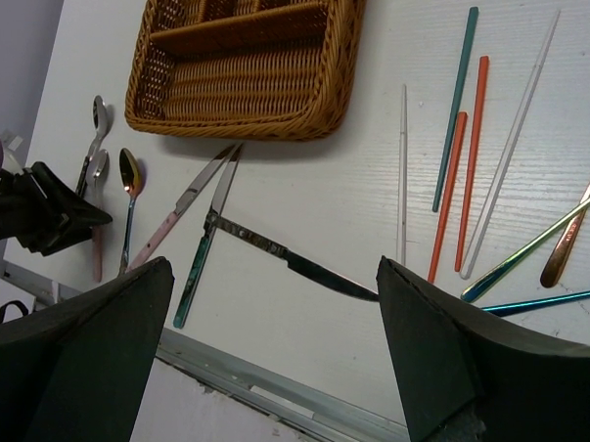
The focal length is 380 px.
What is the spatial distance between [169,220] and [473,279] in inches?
14.45

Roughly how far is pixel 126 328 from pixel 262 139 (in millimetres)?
355

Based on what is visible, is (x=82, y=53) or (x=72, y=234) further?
(x=82, y=53)

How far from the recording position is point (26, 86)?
0.75m

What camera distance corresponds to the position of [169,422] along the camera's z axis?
446 millimetres

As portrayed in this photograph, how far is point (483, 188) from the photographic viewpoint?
0.32 m

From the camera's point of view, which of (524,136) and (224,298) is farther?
(224,298)

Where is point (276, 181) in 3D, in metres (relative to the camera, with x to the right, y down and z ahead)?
(-0.021, -0.044, 0.429)

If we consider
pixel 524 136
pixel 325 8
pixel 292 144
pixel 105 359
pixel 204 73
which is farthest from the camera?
pixel 204 73

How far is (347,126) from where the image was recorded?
39.4cm

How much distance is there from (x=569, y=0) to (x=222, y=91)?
35.8cm

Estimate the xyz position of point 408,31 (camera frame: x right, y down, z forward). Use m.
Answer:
(0.112, -0.186, 0.376)

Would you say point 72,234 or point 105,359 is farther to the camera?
point 72,234

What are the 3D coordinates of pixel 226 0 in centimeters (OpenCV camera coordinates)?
(-8.6, -27.8, 47.9)

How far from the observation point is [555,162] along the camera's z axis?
297mm

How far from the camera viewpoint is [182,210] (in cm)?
49.2

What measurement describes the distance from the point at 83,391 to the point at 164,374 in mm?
423

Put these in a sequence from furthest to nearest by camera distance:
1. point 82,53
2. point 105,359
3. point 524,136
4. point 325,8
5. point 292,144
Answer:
point 82,53
point 292,144
point 325,8
point 524,136
point 105,359

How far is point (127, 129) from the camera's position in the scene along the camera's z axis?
584 millimetres

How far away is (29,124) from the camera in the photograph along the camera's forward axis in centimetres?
76.5

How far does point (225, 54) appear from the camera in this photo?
48.8 cm
